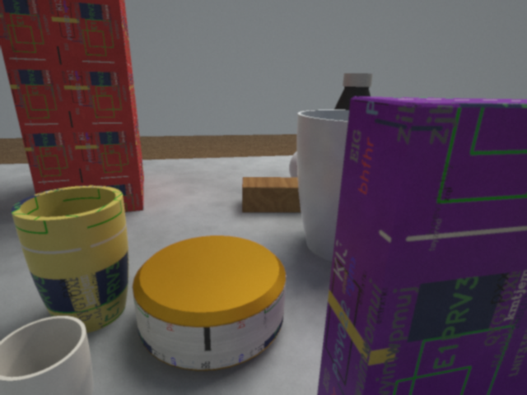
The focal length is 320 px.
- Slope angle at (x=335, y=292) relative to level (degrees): 90
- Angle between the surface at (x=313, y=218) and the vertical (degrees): 10
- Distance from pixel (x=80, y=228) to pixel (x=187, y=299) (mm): 62
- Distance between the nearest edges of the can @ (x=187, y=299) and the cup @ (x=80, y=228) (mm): 8
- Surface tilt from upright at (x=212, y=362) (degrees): 0
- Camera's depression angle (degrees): 20
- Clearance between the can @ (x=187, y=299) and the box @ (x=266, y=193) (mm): 118
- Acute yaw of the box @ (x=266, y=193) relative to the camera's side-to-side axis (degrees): 3
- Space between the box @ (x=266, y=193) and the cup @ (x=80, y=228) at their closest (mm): 154
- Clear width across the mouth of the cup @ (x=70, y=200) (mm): 44
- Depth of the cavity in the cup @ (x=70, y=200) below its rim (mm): 65
